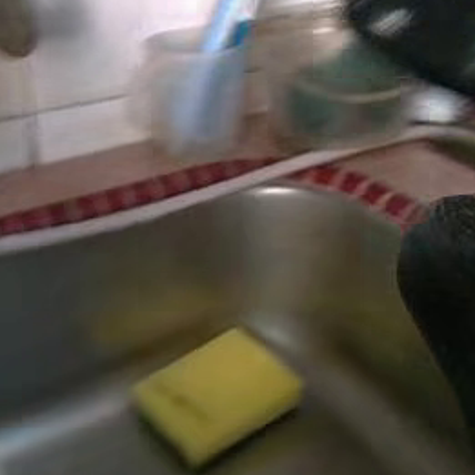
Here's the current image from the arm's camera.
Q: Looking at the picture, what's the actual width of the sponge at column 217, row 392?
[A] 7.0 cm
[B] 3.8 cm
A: A
